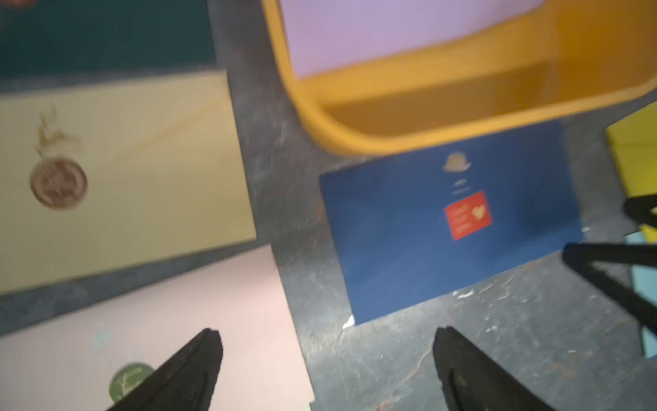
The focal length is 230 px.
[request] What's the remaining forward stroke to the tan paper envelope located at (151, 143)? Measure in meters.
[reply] Estimated 0.092 meters.
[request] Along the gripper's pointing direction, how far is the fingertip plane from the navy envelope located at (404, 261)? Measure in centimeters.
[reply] Roughly 8.1 centimeters ahead of the tips.
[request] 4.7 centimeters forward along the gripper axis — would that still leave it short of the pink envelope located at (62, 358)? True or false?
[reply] false
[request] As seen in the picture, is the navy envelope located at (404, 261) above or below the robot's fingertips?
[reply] The navy envelope located at (404, 261) appears above the robot's fingertips in the picture.
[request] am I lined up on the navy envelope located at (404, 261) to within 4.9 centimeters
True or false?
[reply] false
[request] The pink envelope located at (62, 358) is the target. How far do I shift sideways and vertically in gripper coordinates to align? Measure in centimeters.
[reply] Shift 16.6 centimeters to the left and 5.7 centimeters down.
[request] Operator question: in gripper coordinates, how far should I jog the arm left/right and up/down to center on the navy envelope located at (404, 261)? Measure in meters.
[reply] To line the gripper up with the navy envelope located at (404, 261) in its own frame, it should move 0.062 meters to the right and 0.030 meters down.
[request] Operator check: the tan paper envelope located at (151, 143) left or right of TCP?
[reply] The tan paper envelope located at (151, 143)? left.
